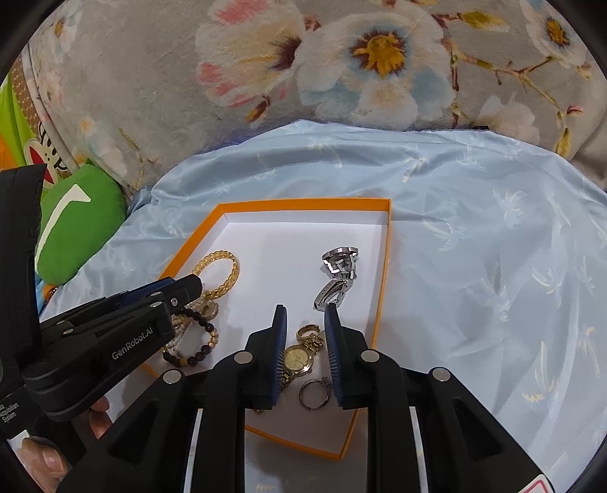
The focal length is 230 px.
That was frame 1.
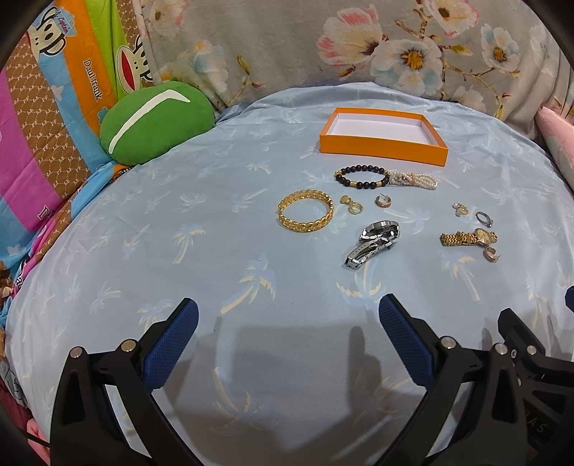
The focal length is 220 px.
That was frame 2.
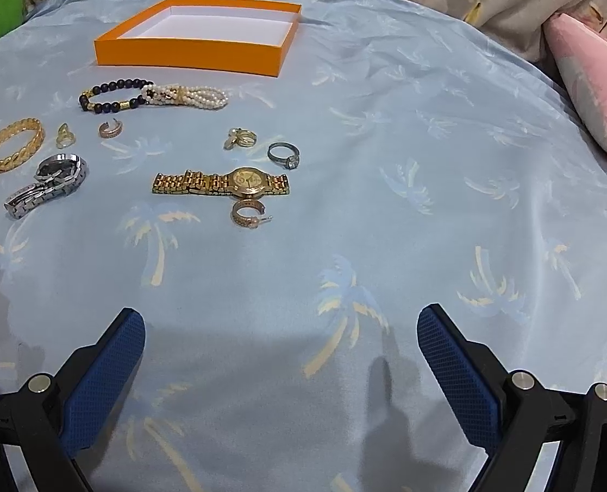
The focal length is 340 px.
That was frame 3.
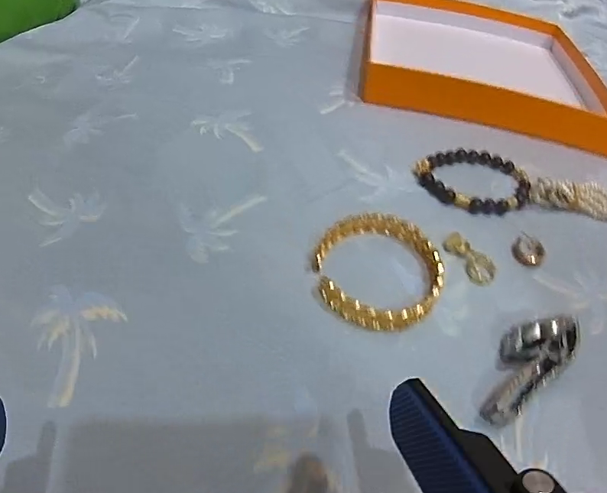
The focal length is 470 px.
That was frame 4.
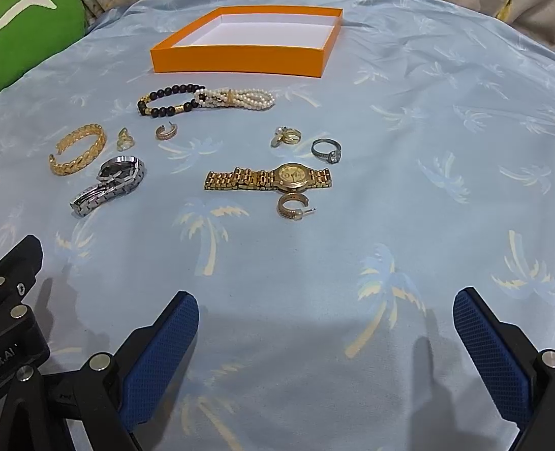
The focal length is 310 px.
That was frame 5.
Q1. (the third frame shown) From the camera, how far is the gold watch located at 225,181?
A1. Roughly 18.4 centimetres

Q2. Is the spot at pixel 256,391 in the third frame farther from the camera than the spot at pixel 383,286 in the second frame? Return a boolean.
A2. False

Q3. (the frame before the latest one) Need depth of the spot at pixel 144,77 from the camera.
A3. Roughly 33.7 centimetres

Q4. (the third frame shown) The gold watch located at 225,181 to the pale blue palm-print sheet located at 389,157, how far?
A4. Roughly 11.8 centimetres

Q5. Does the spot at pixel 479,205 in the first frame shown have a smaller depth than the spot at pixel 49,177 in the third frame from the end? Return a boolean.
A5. False

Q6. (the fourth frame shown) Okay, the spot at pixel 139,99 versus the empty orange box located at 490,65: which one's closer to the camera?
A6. The spot at pixel 139,99

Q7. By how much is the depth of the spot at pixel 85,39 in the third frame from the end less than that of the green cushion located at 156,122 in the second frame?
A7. 13.6 centimetres

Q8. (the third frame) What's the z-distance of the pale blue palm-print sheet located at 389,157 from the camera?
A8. Roughly 22.9 centimetres

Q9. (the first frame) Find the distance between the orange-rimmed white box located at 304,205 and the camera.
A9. Roughly 24.1 centimetres

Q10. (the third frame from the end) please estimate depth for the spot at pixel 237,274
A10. Roughly 15.2 centimetres

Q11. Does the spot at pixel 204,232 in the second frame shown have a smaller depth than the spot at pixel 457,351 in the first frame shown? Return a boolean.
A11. False

